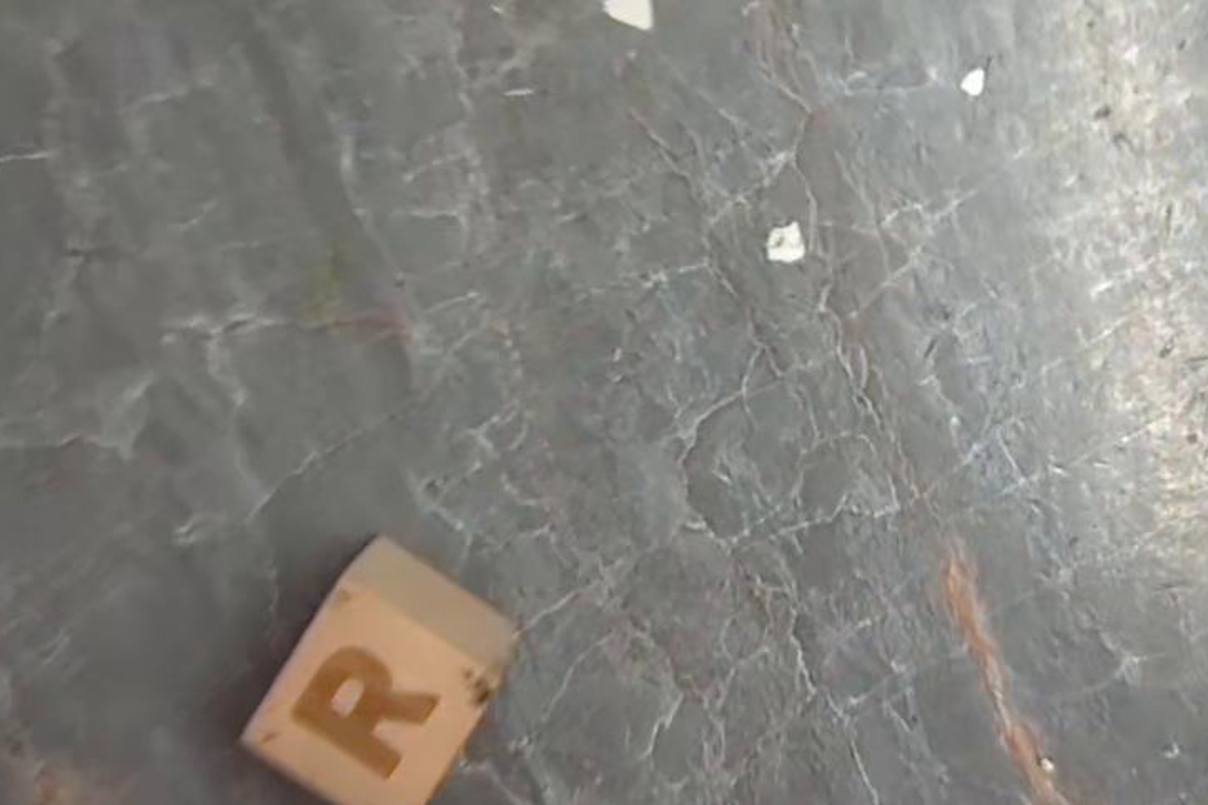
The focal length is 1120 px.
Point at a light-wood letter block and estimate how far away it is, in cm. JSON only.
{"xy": [371, 707], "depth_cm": 17.6}
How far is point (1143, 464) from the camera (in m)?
0.21
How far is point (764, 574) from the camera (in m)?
0.21
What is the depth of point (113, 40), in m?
0.19
